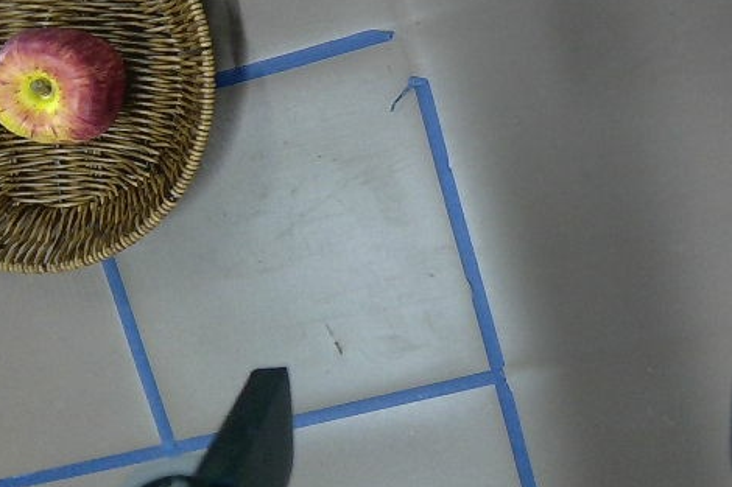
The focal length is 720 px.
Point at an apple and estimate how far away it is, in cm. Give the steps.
Location: (56, 78)
Edges: (56, 28), (56, 142)
Apparent span = 142 - 28 = 114 px
Physical span ≈ 6.4 cm
Distance from the camera = focal length × physical span / apparent span = 720 × 6.4 / 114 = 40.4 cm
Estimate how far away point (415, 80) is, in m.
0.459
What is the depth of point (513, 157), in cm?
46.1
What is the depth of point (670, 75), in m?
0.448
